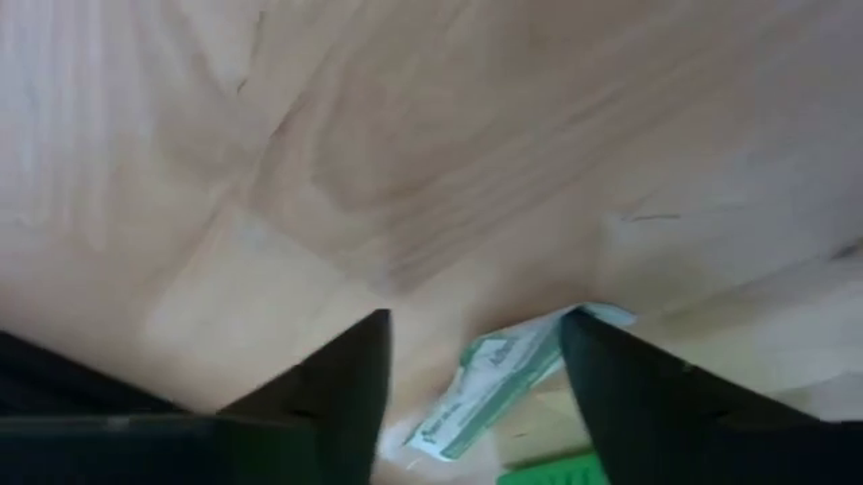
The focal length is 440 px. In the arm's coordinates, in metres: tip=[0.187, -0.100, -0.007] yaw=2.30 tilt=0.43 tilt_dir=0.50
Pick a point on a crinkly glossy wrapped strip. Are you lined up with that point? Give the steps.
Crinkly glossy wrapped strip: pixel (492, 384)
Spot straight below the gripper: (475, 322)
Offset right in the picture ≈ 0.006 m
Offset up in the picture ≈ -0.024 m
Picture right, in the arm's axes = (cos(yaw), sin(yaw)) = (cos(2.30), sin(2.30)) = (-0.666, 0.746)
Picture up, in the arm's axes = (-sin(yaw), cos(yaw)) = (-0.746, -0.666)
Move = offset right × picture right + offset up × picture up = 0.006 × (-0.666, 0.746) + (-0.024) × (-0.746, -0.666) = (0.014, 0.020) m
New position = tip + move = (0.187, -0.100) + (0.014, 0.020) = (0.201, -0.080) m
Length of the move = √(0.014² + 0.020²) = 0.024 m
Lined up (within 0.02 m)? 0.024 ≥ 0.02, so no
